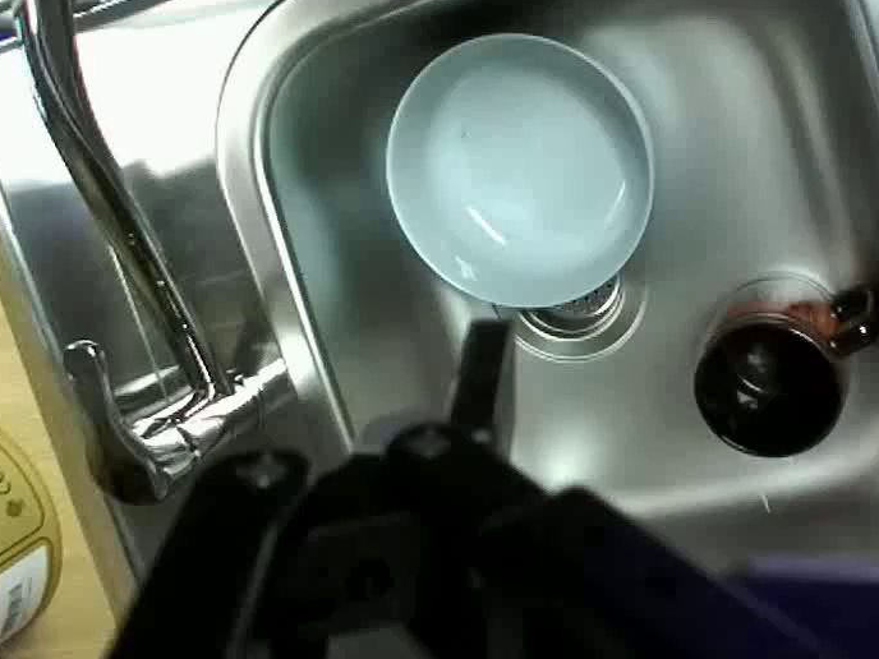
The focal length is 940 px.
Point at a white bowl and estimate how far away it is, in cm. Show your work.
Pixel: (520, 169)
Opposite edges: (390, 131), (649, 223)
Span in the image = √((649 - 390)² + (223 - 131)²) = 275 px
Actual span ≈ 18.4 cm
Distance = focal length · actual span / span in the image = 940 · 18.4 / 275 = 62.9 cm
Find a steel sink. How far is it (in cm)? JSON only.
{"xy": [755, 53], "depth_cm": 60.7}
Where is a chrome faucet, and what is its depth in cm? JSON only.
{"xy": [115, 208], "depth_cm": 46.5}
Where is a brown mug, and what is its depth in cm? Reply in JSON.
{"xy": [767, 393], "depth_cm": 57.6}
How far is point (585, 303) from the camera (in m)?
0.674
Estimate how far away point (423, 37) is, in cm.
61.6
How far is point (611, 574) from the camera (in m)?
0.086
